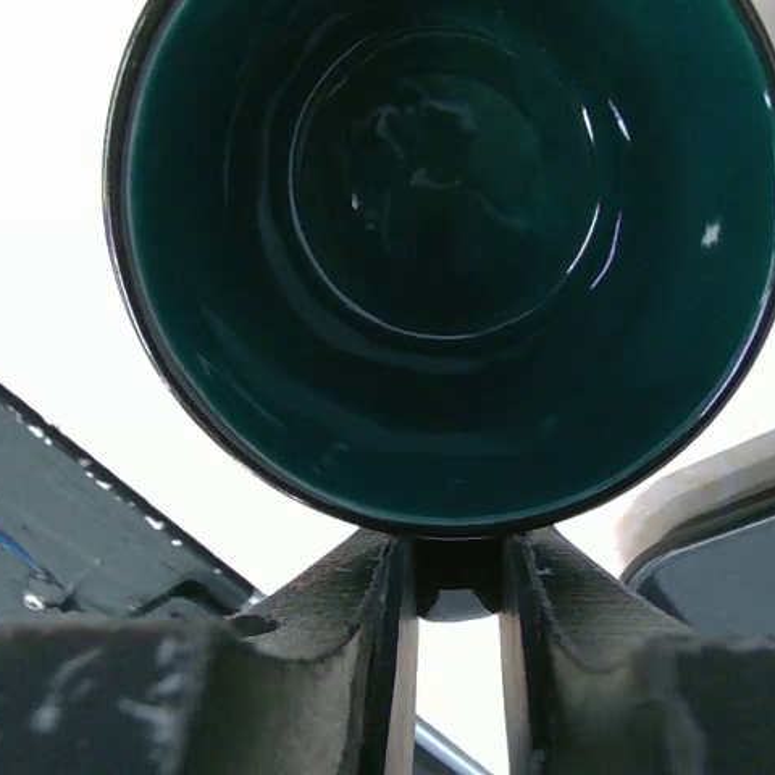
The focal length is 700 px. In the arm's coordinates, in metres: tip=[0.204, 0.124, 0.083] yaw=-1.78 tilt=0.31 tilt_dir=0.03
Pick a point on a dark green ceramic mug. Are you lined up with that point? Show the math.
Dark green ceramic mug: at (449, 194)
Spot straight below the gripper: (463, 488)
Gap right in the picture ≈ -0.007 m
Gap up in the picture ≈ 0.051 m
Picture right, in the arm's axes = (cos(yaw), sin(yaw)) = (cos(-1.78), sin(-1.78)) = (-0.208, -0.978)
Picture up, in the arm's axes = (-sin(yaw), cos(yaw)) = (0.978, -0.208)
Move = gap right × picture right + gap up × picture up = -0.007 × (-0.208, -0.978) + 0.051 × (0.978, -0.208) = (0.051, -0.004) m
Target = tip + move = (0.204, 0.124) + (0.051, -0.004) = (0.255, 0.120) m
Length of the move = √(0.051² + (-0.004)²) = 0.051 m
Lined up (within 0.02 m)? 0.051 ≥ 0.02, so no
